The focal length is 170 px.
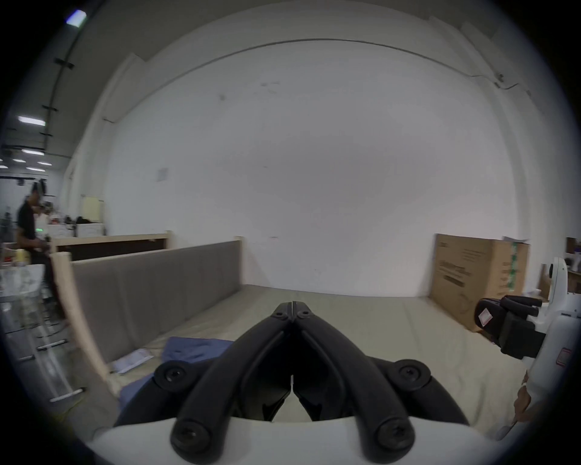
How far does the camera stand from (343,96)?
1.109m

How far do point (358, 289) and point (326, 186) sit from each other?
0.784 metres

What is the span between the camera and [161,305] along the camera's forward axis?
21.32 inches

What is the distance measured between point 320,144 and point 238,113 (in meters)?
0.854

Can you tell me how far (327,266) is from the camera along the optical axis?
1.205 meters

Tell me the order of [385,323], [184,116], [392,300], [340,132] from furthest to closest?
[184,116], [340,132], [392,300], [385,323]

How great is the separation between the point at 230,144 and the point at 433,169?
1714 millimetres

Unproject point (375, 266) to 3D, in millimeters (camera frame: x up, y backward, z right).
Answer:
(-242, -1130, 615)

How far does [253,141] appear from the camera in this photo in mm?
1282

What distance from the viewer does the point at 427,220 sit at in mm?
1027

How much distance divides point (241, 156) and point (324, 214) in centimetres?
83.4

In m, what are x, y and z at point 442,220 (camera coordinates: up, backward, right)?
(0.097, -0.994, 1.176)

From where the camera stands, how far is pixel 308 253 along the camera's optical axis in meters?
1.231

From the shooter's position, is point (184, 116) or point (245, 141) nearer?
point (245, 141)

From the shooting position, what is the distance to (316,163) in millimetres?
1188

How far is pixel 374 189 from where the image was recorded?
1.111 meters

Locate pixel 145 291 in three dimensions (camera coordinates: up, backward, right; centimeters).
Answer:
(-22.3, -47.4, -55.3)

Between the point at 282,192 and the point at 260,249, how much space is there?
46.5 cm

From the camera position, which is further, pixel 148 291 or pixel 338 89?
pixel 338 89

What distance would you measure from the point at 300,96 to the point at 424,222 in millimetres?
1442

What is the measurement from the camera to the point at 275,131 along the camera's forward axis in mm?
1241

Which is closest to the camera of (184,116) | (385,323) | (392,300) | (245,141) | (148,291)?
(148,291)

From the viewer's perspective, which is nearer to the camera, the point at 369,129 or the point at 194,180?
the point at 369,129
